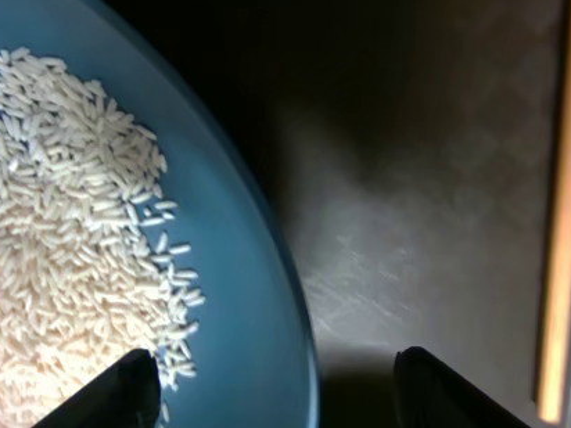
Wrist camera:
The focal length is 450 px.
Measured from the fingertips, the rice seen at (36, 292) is 7.8 cm away.
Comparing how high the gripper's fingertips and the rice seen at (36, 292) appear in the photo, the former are lower.
